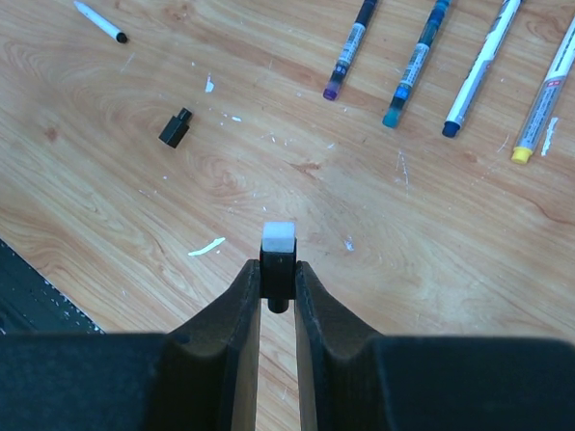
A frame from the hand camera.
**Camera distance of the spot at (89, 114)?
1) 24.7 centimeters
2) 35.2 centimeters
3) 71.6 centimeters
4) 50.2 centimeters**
2

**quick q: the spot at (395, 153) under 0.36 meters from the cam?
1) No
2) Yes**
2

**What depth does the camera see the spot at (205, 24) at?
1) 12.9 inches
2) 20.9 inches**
1

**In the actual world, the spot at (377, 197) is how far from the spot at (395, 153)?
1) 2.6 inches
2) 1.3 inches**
2

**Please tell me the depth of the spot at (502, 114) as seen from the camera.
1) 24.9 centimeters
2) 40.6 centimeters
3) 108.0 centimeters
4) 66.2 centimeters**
1

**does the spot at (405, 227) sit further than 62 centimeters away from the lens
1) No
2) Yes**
1

